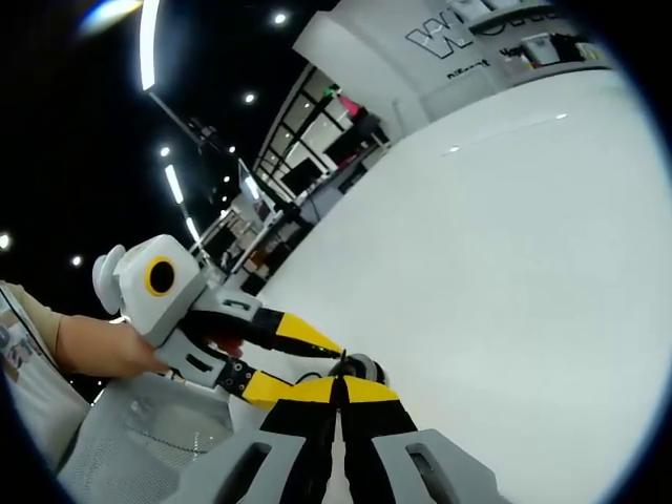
**For my depth test, please say which of the spot at pixel (333, 268) and the spot at pixel (316, 169) is the farther object. Return JSON.**
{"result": "spot at pixel (316, 169)"}

**Which is closer to where the photo was taken from, the spot at pixel (474, 426) or the spot at pixel (162, 194)? Return JSON.**
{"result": "spot at pixel (474, 426)"}

**Using depth, how far is the spot at pixel (237, 313) from the spot at pixel (474, 426)? Measure in centimetres. Return JSON.**
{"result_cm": 16.8}

**The spot at pixel (419, 422): more than 15 centimeters from the lens or not? Return JSON.**
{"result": false}

